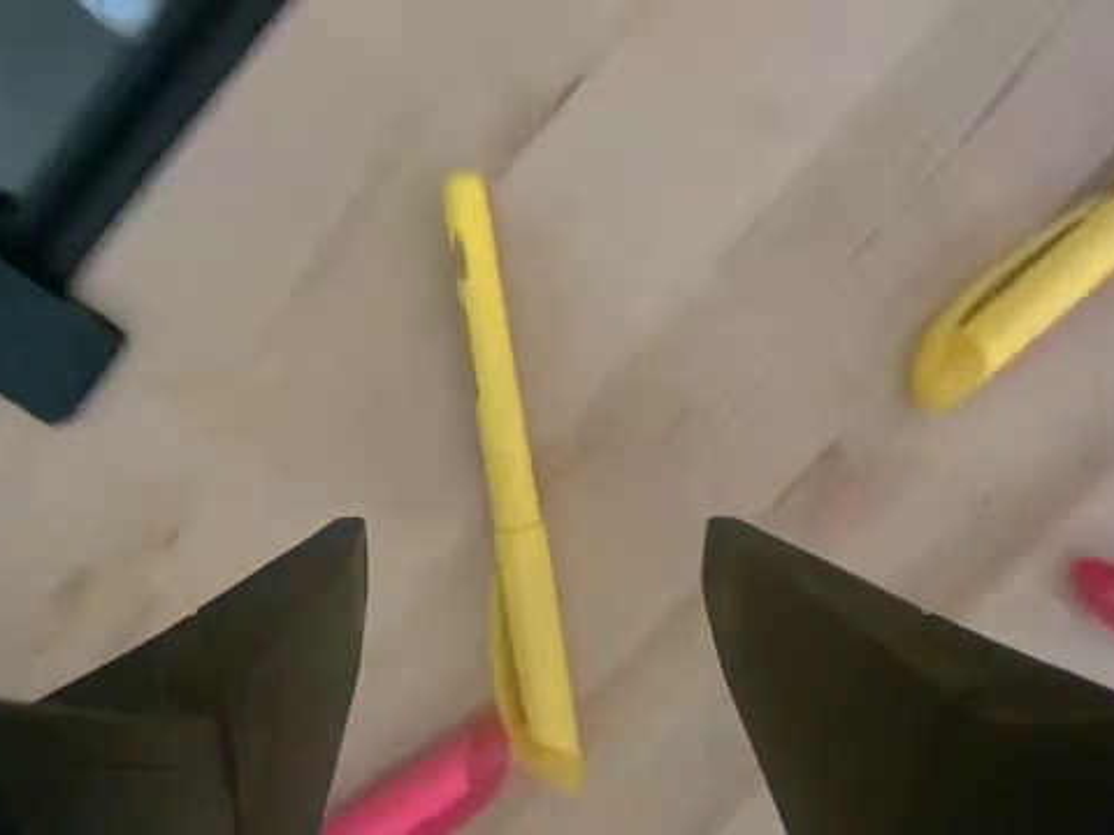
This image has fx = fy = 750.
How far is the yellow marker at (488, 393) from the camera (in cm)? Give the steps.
True span ≈ 13.6 cm
Edges: (456, 176), (546, 777)
Apparent span = √((546 − 456)² + (777 − 176)²) = 608 px
Depth = focal length × true span / apparent span = 750 × 13.6 / 608 = 16.8 cm
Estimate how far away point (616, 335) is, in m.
0.163
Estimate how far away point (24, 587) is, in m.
0.176
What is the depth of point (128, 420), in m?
0.169
